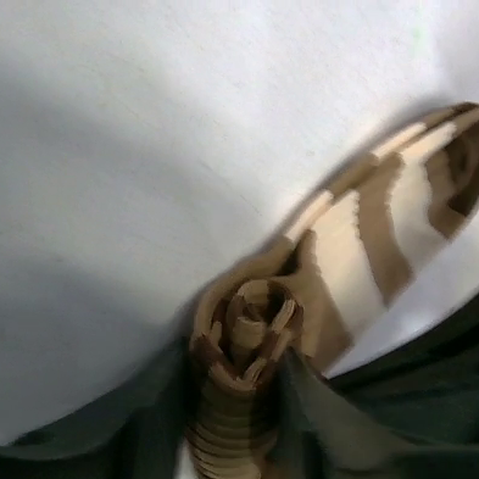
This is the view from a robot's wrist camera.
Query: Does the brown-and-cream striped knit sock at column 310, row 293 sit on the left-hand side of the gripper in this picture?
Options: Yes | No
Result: No
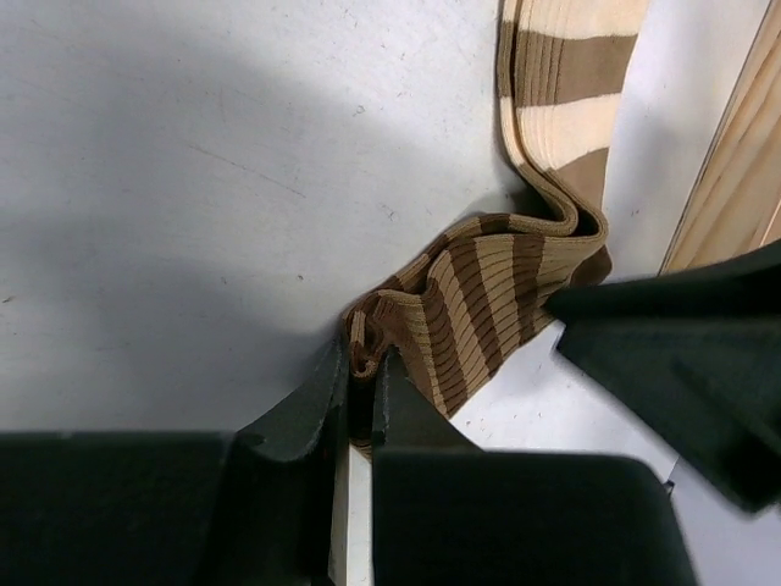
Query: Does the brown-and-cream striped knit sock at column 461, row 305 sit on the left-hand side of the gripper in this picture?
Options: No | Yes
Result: No
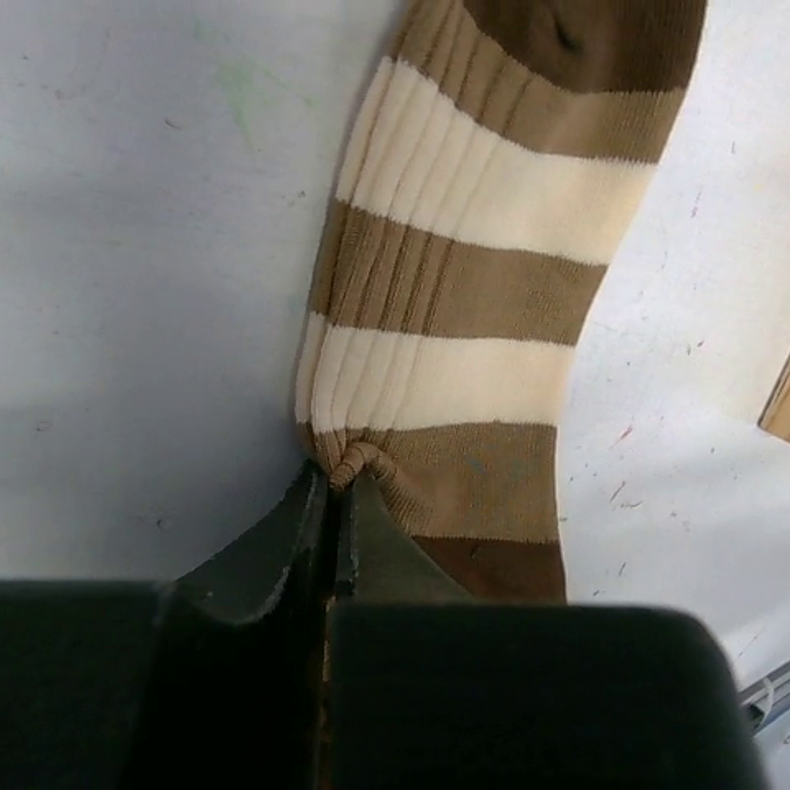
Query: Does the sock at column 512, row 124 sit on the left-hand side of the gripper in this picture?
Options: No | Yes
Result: No
